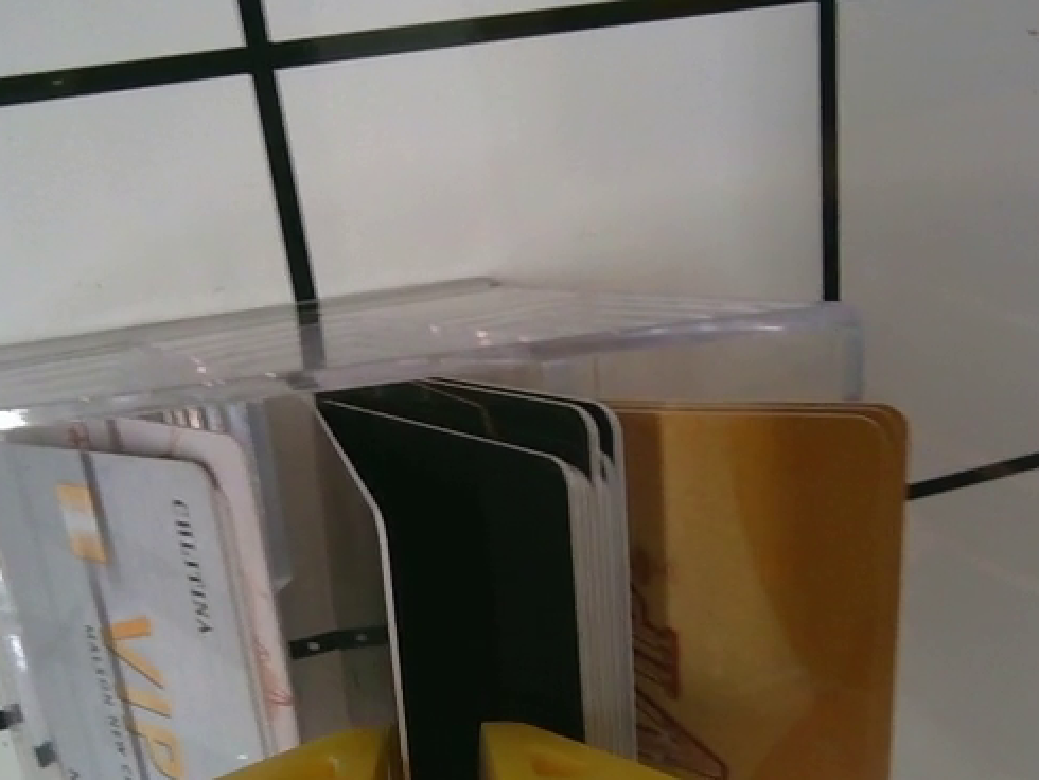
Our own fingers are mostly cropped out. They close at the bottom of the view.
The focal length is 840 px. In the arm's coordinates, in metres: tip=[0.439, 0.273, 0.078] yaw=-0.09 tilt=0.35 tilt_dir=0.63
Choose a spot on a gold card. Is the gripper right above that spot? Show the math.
Gold card: pixel (764, 505)
Spot straight below the gripper: (344, 583)
Gap right in the picture ~ 0.041 m
Gap up in the picture ~ 0.027 m
Picture right, in the arm's axes = (cos(yaw), sin(yaw)) = (cos(-0.09), sin(-0.09)) = (0.996, -0.090)
Picture up, in the arm's axes = (-sin(yaw), cos(yaw)) = (0.090, 0.996)
Move = gap right * picture right + gap up * picture up = 0.041 * (0.996, -0.090) + 0.027 * (0.090, 0.996) = (0.043, 0.023) m
New position = tip + move = (0.439, 0.273) + (0.043, 0.023) = (0.482, 0.296) m
Distance to move = sqrt(0.043**2 + 0.023**2) = 0.049 m
Lined up (within 0.02 m)? 0.049 >= 0.02, so no
